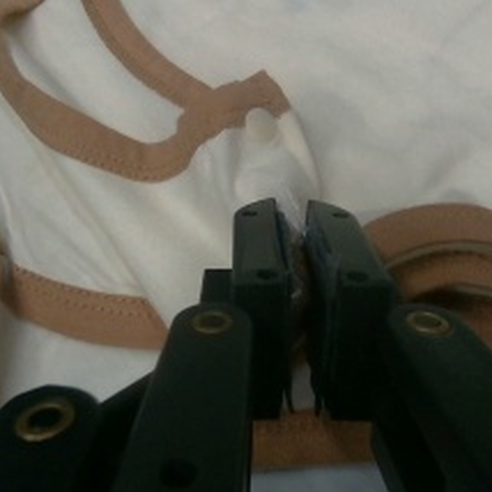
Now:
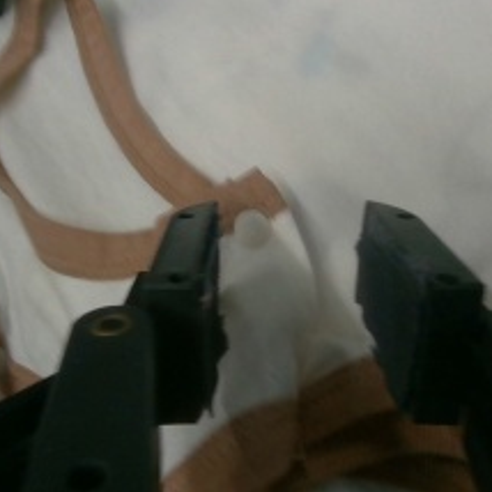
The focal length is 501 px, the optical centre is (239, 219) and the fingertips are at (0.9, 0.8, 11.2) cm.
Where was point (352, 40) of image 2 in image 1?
out of view
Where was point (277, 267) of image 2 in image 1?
[285, 161]
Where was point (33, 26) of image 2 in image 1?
out of view
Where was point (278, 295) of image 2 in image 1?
[289, 180]
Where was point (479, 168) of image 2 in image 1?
[454, 77]
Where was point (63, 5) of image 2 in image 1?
out of view
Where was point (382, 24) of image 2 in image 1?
out of view
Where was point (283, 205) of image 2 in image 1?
[287, 107]
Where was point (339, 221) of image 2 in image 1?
[335, 125]
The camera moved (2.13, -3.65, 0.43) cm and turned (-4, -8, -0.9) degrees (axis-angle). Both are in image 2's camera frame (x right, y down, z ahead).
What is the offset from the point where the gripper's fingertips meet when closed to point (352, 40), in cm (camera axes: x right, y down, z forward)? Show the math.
Match in image 1: out of view, so can't triangulate
Depth by eye ≈ 15.4 cm
Right of the camera = (x - centre x) * depth / focal length = (352 - 239) * 15.4 / 501 = 3.5 cm
Down from the camera = (y - centre y) * depth / focal length = (40 - 219) * 15.4 / 501 = -5.5 cm
From the fingertips = (right, down, depth) - fingertips = (3.5, -5.5, 15.4) - (0.9, 0.8, 11.2) = (2.6, -6.3, 4.2) cm
Is that point where the fingertips would close? no
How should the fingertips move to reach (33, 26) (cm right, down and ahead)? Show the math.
Match in image 1: out of view, so can't triangulate
Depth by eye ≈ 18.1 cm
Right of the camera = (x - centre x) * depth / focal length = (33 - 239) * 18.1 / 501 = -7.4 cm
Down from the camera = (y - centre y) * depth / focal length = (26 - 219) * 18.1 / 501 = -7.0 cm
From the fingertips = (right, down, depth) - fingertips = (-7.4, -7.0, 18.1) - (0.9, 0.8, 11.2) = (-8.3, -7.8, 6.9) cm
Is that point where the fingertips would close? no
